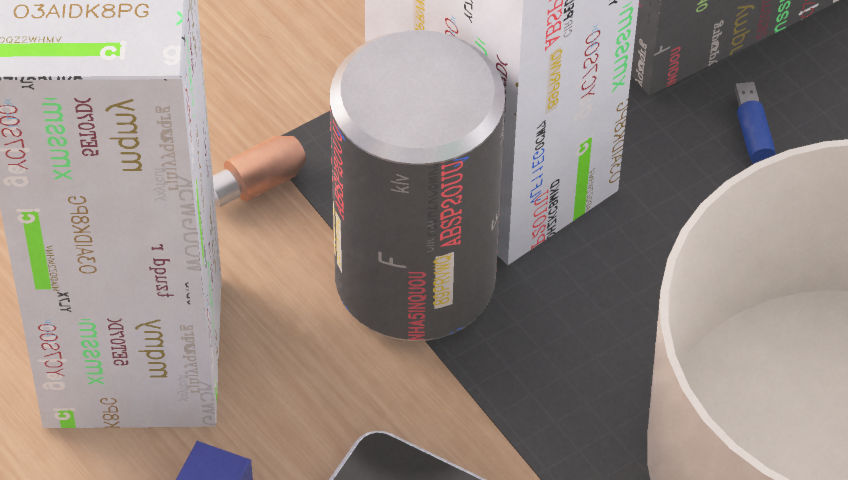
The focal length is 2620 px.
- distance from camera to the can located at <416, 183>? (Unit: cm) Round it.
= 97
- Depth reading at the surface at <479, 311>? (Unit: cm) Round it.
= 106
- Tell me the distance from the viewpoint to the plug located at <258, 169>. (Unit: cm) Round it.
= 109
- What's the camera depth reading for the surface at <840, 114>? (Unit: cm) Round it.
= 113
